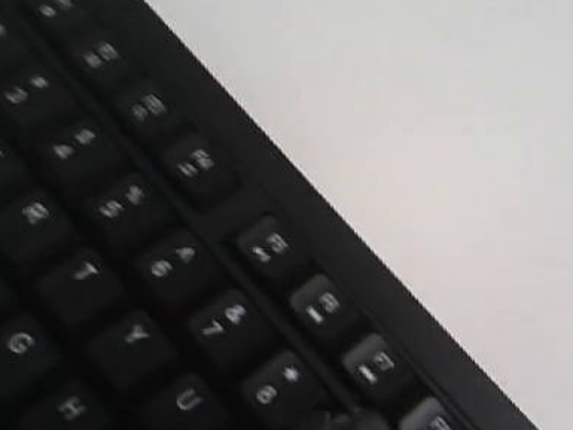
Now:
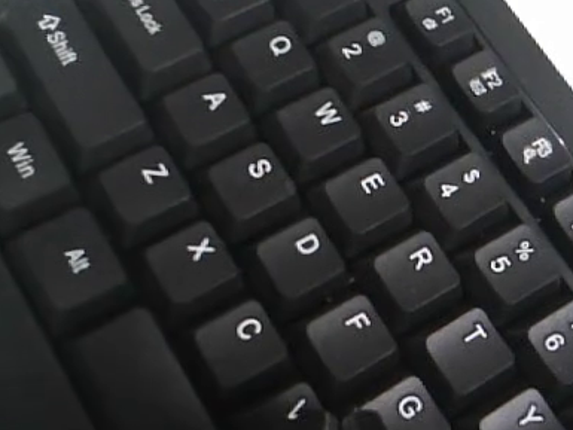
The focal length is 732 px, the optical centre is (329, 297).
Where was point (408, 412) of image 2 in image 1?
[21, 349]
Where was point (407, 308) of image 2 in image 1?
[18, 258]
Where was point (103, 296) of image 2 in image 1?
out of view
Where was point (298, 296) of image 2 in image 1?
out of view
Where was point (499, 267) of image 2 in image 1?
[107, 209]
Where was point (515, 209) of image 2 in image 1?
[129, 158]
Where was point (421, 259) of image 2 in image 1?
[33, 213]
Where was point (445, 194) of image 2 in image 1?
[55, 152]
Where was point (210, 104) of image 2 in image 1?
out of view
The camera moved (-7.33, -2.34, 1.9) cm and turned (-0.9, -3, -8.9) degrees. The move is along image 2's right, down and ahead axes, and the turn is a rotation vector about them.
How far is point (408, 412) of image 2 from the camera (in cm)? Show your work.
Match in image 1: (21, 349)
Lens distortion: small
With the camera's turn undone = (21, 349) rotated by (0.9, 3, 8.9) degrees = (62, 292)
Shift in x = 62 - 408 = -346 px
Pixels from centre = 62 - 329 = -267 px
Depth = (focal length × move right - pixels from centre × move ahead) / shift = (732 × (-7.33) - (-267) × 1.9) / (-346) = (-5365.56 - (-507.3)) / (-346) = -4858.26 / (-346) = 14.0 cm
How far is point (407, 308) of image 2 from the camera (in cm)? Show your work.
Match in image 1: (18, 258)
Lens distortion: small
With the camera's turn undone = (18, 258) rotated by (0.9, 3, 8.9) degrees = (72, 204)
Shift in x = 72 - 407 = -335 px
Pixels from centre = 72 - 329 = -257 px
Depth = (focal length × move right - pixels from centre × move ahead) / shift = (732 × (-7.33) - (-257) × 1.9) / (-335) = (-5365.56 - (-488.3)) / (-335) = -4877.26 / (-335) = 14.6 cm
